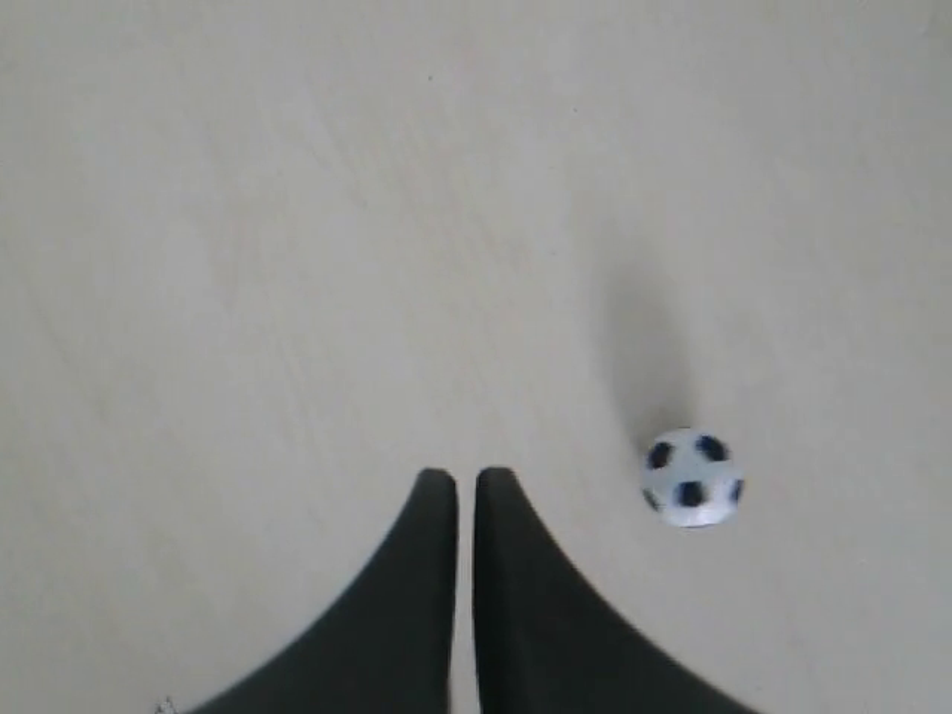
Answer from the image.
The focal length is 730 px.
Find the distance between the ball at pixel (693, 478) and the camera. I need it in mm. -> Approx. 267 mm.
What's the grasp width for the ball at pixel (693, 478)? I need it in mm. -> Approx. 37 mm.
